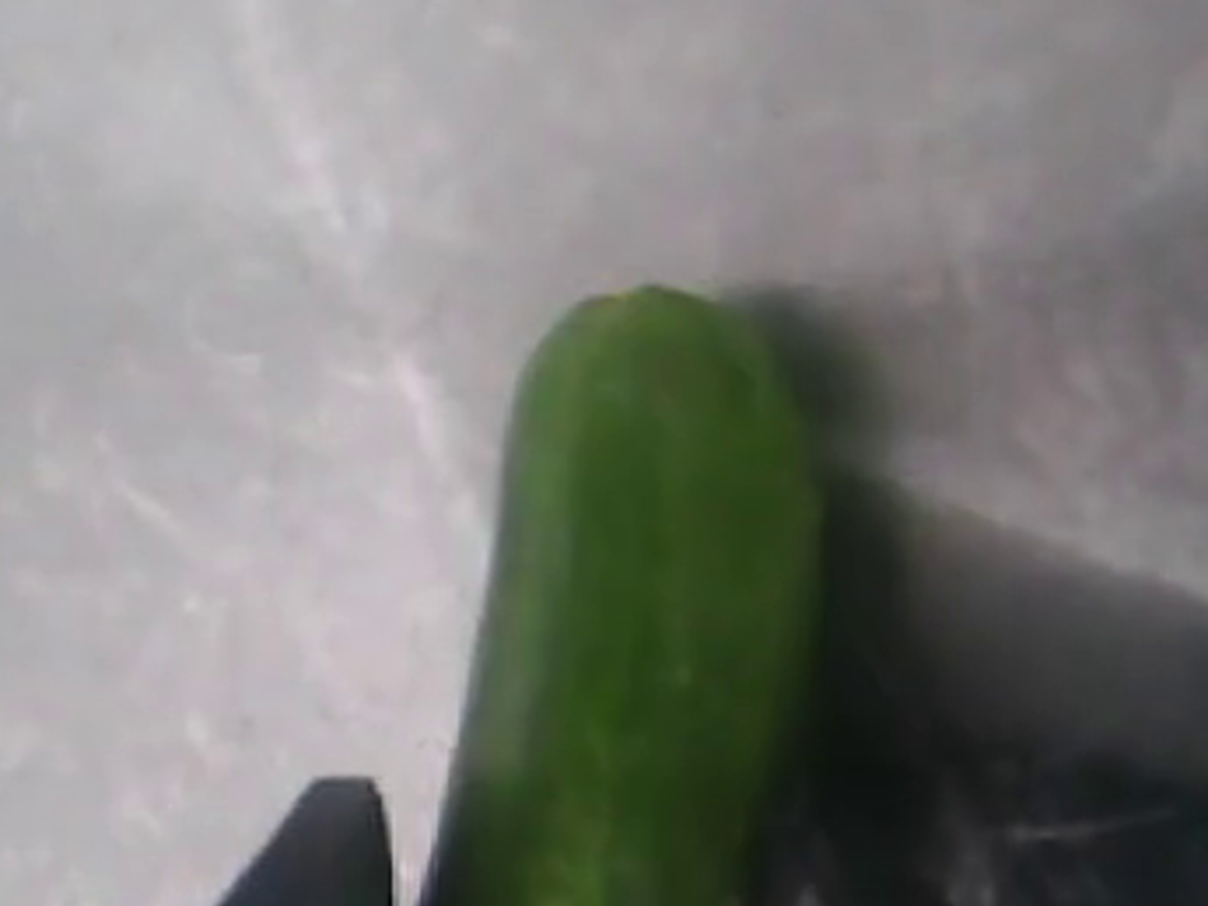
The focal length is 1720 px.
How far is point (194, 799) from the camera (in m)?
0.155
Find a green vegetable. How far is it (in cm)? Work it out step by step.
Position in the image: (600, 837)
Edge pixels: (445, 813), (758, 871)
Size in pixels = sqrt((758 - 445)^2 + (871 - 813)^2) = 318 px
Physical size: about 2.0 cm
Distance = focal length * physical size / size in pixels = 1720 * 2.0 / 318 = 10.8 cm
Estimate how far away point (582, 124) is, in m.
0.133
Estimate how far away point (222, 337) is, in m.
0.151
